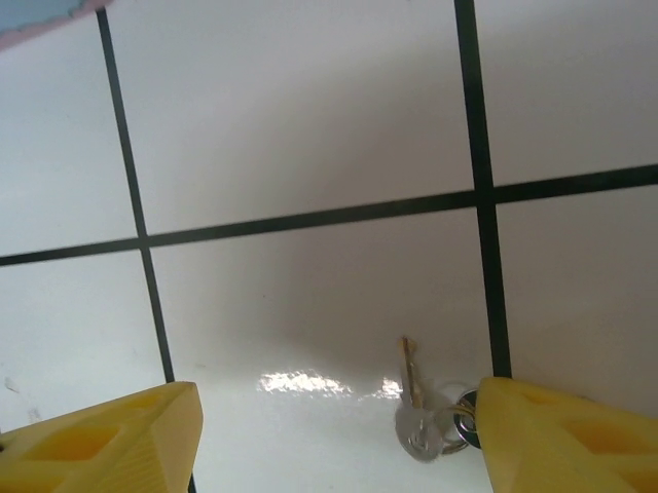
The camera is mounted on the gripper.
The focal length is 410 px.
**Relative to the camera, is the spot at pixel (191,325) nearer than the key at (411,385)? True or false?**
False

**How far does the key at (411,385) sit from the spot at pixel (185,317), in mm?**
I get 70 millimeters.

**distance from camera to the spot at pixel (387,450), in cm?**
The spot at pixel (387,450) sits about 11 centimeters away.

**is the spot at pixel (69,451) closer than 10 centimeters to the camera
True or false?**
True

